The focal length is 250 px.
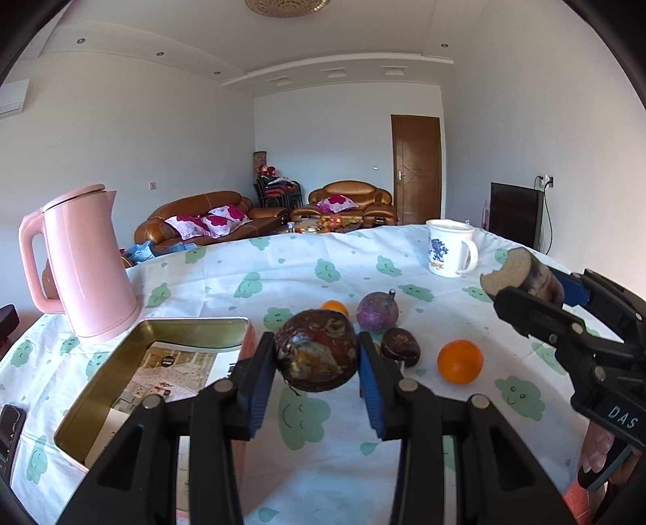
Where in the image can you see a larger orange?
(460,362)

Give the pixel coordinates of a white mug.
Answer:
[450,253]

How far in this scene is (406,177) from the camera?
12.788 ft

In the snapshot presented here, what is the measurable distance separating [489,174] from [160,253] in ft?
10.70

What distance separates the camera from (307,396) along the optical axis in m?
0.20

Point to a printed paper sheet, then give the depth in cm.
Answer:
[170, 366], 23.3 cm

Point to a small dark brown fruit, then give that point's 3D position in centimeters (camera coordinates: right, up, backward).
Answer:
[401,343], at (8.3, -6.6, -22.7)

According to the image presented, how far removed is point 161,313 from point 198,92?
3876mm

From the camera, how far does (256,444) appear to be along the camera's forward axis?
15.6 centimetres

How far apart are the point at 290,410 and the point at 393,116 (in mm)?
4649

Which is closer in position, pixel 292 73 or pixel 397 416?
pixel 397 416

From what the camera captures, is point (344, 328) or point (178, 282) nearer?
point (344, 328)

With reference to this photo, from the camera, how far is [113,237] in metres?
0.29

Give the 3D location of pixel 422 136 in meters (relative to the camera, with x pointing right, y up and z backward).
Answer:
(1.867, 2.453, -3.547)

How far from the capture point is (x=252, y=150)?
4222 millimetres

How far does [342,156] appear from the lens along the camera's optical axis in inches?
157.73

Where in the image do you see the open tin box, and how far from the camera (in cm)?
[121, 364], 19.1 cm

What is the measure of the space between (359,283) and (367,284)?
0.02 metres

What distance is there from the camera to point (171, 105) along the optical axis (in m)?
2.22

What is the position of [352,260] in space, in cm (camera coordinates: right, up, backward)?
(7.0, 3.1, -48.0)

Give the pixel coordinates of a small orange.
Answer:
(335, 306)

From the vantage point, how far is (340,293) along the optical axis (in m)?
0.38

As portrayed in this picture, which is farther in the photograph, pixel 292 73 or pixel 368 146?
pixel 368 146
